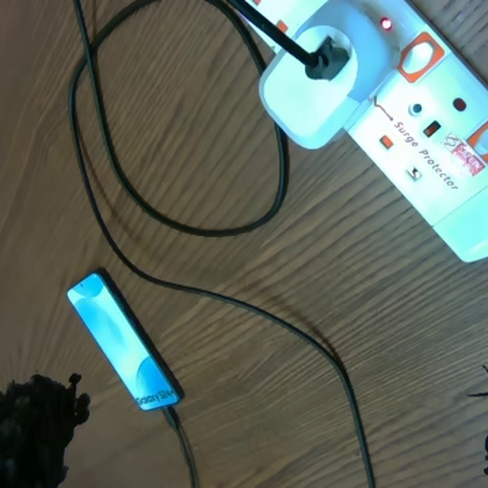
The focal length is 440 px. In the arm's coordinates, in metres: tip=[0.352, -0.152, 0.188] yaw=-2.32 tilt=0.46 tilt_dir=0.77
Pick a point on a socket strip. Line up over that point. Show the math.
Socket strip: at (453, 149)
Spot straight below the gripper: (430, 194)
Error right in the image ≈ 0.008 m
Error up in the image ≈ 0.025 m
Image right, in the arm's axes = (cos(yaw), sin(yaw)) = (cos(-2.32), sin(-2.32)) = (-0.681, -0.732)
Image up, in the arm's axes = (-sin(yaw), cos(yaw)) = (0.732, -0.681)
Move = error right × image right + error up × image up = 0.008 × (-0.681, -0.732) + 0.025 × (0.732, -0.681) = (0.013, -0.023) m
Target = tip + move = (0.352, -0.152) + (0.013, -0.023) = (0.365, -0.175) m
Distance to move = √(0.013² + (-0.023)²) = 0.026 m
Lined up before the move (within 0.02 m)? 0.026 ≥ 0.02, so no
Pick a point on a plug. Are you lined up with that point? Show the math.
Plug: at (324, 57)
Spot straight below the gripper: (430, 194)
Error right in the image ≈ -0.049 m
Error up in the image ≈ 0.068 m
Image right, in the arm's axes = (cos(yaw), sin(yaw)) = (cos(-2.32), sin(-2.32)) = (-0.681, -0.732)
Image up, in the arm's axes = (-sin(yaw), cos(yaw)) = (0.732, -0.681)
Move = error right × image right + error up × image up = -0.049 × (-0.681, -0.732) + 0.068 × (0.732, -0.681) = (0.083, -0.010) m
Target = tip + move = (0.352, -0.152) + (0.083, -0.010) = (0.435, -0.162) m
Distance to move = √(0.083² + (-0.010)²) = 0.084 m
Lined up (within 0.02 m)? 0.084 ≥ 0.02, so no
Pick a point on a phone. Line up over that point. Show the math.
Phone: at (122, 340)
Spot straight below the gripper: (430, 194)
Error right in the image ≈ -0.285 m
Error up in the image ≈ -0.203 m
Image right, in the arm's axes = (cos(yaw), sin(yaw)) = (cos(-2.32), sin(-2.32)) = (-0.681, -0.732)
Image up, in the arm's axes = (-sin(yaw), cos(yaw)) = (0.732, -0.681)
Move = error right × image right + error up × image up = -0.285 × (-0.681, -0.732) + (-0.203) × (0.732, -0.681) = (0.045, 0.347) m
Target = tip + move = (0.352, -0.152) + (0.045, 0.347) = (0.397, 0.195) m
Distance to move = √(0.045² + 0.347²) = 0.350 m
Lined up before the move (within 0.02 m)? 0.350 ≥ 0.02, so no
